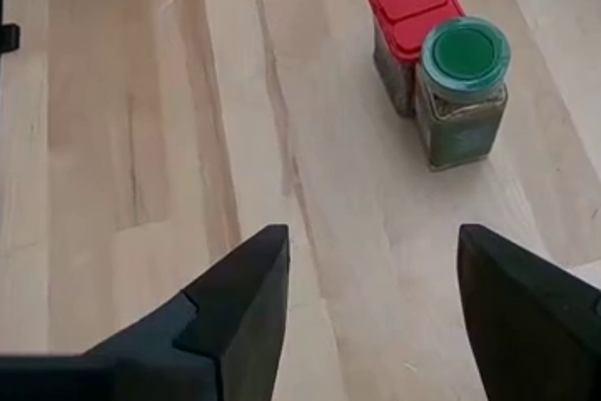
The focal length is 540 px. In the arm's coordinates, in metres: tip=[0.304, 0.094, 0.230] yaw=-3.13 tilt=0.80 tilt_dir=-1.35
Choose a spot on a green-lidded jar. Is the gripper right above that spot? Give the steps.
Green-lidded jar: at (461, 91)
Where the gripper would land: (424, 341)
Error right in the picture: about 0.030 m
Error up in the picture: about 0.108 m
Picture right, in the arm's axes = (cos(yaw), sin(yaw)) = (cos(-3.13), sin(-3.13)) = (-1.000, -0.012)
Picture up, in the arm's axes = (-sin(yaw), cos(yaw)) = (0.012, -1.000)
Move = error right * picture right + error up * picture up = 0.030 * (-1.000, -0.012) + 0.108 * (0.012, -1.000) = (-0.029, -0.108) m
New position = tip + move = (0.304, 0.094) + (-0.029, -0.108) = (0.275, -0.014) m
Length of the move = sqrt((-0.029)^2 + (-0.108)^2) = 0.112 m
Lined up (within 0.02 m)? 0.112 >= 0.02, so no
